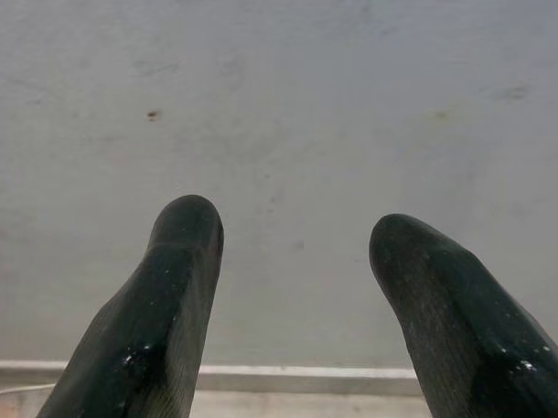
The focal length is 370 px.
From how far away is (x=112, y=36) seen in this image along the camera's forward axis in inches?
15.78

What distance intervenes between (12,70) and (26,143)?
3.81 inches

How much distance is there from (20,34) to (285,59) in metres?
0.293

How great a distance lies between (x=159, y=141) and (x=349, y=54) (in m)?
0.257

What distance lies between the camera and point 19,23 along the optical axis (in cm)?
39.7

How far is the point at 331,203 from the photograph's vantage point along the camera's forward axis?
53.5 centimetres

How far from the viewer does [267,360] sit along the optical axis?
807 millimetres

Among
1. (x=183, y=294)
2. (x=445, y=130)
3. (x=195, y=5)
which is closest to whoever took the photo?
(x=183, y=294)

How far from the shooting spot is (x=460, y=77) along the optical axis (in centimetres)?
42.1

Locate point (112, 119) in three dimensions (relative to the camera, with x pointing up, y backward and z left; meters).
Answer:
(0.112, -0.461, 0.209)

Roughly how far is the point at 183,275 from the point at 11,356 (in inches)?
39.59

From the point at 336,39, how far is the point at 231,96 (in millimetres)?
134

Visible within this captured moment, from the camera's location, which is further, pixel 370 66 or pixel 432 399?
pixel 370 66

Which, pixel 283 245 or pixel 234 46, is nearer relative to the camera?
pixel 234 46

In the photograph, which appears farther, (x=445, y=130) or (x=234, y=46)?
(x=445, y=130)

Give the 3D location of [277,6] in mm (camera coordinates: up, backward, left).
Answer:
(208, -379, 1)

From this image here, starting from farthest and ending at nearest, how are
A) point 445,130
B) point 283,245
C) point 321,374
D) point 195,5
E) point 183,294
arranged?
point 321,374, point 283,245, point 445,130, point 195,5, point 183,294

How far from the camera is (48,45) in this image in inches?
16.13

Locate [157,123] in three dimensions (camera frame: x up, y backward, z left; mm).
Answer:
(108, -463, 152)

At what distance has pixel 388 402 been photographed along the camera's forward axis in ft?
2.798

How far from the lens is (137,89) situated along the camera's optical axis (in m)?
0.436

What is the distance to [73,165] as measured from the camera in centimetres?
50.5

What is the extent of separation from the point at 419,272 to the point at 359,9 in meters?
0.376
